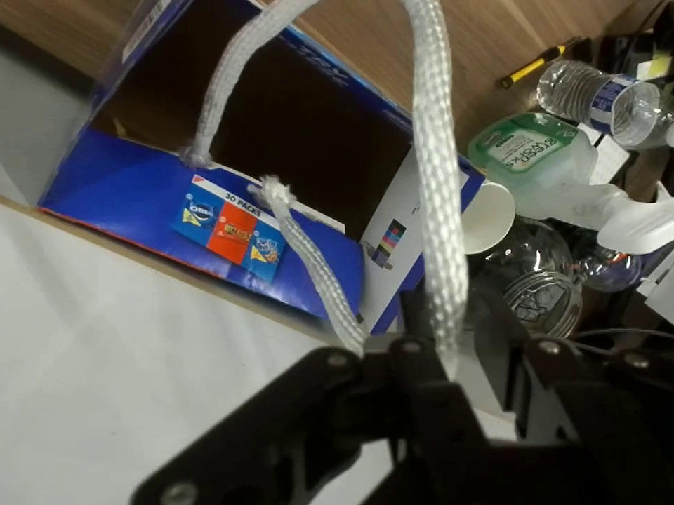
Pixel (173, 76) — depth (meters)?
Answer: Looks like 0.500 meters.
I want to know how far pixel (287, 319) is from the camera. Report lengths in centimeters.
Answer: About 39.8 centimeters from the camera.
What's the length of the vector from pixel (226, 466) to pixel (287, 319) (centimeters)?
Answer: ~31.1 centimeters
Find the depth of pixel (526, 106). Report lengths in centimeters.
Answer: About 63.8 centimeters.
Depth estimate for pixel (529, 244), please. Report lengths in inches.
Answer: I'd say 25.4 inches.
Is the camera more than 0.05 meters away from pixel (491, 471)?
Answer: yes
